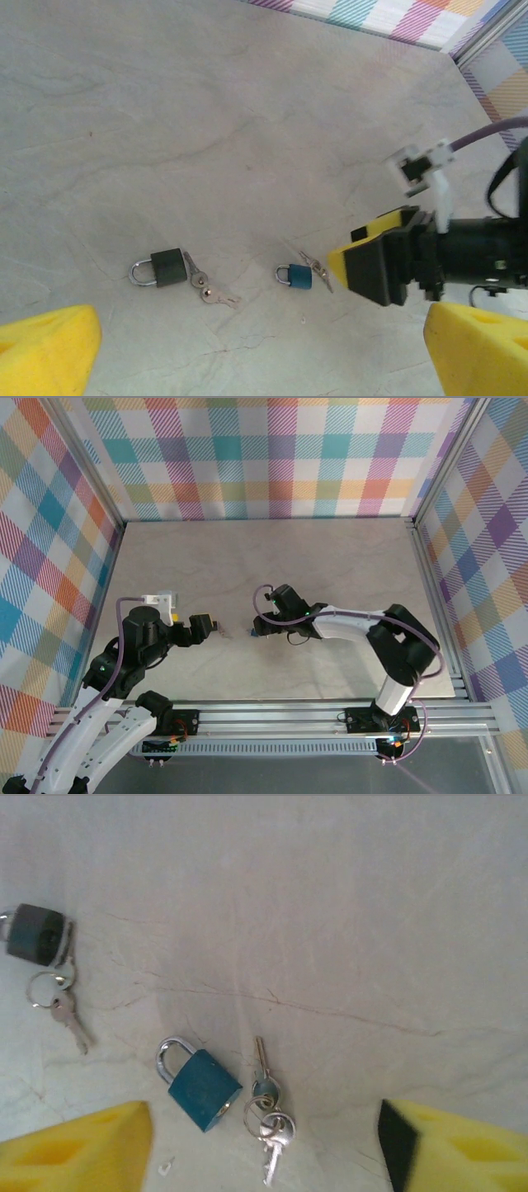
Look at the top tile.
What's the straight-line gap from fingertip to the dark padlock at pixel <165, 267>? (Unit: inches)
9 inches
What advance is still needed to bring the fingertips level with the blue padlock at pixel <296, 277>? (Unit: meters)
0.21 meters
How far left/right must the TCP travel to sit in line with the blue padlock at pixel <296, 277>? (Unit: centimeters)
Right by 4 centimeters
